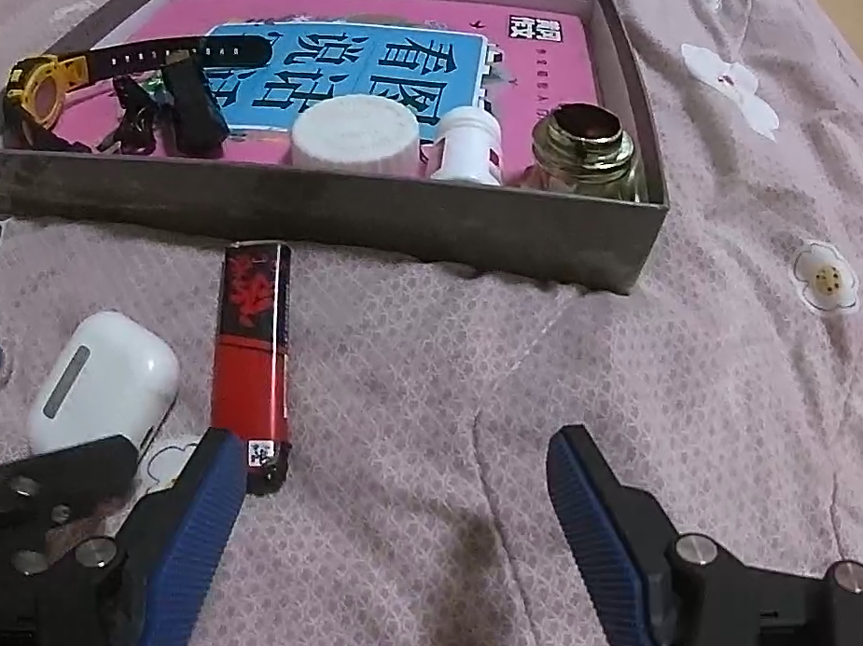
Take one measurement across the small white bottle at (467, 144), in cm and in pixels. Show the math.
True size ≈ 2.1 cm
Edge pixels: (436, 141), (497, 147)
Apparent size = √((497 - 436)² + (147 - 141)²) = 61 px
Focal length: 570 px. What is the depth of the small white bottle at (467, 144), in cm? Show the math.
Distance = focal length × true size / apparent size = 570 × 2.1 / 61 = 19.6 cm
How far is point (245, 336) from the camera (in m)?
0.173
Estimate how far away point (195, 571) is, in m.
0.085
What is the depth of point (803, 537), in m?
0.132
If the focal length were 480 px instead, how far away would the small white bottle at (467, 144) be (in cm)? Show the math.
Distance = focal length × true size / apparent size = 480 × 2.1 / 61 = 16.5 cm
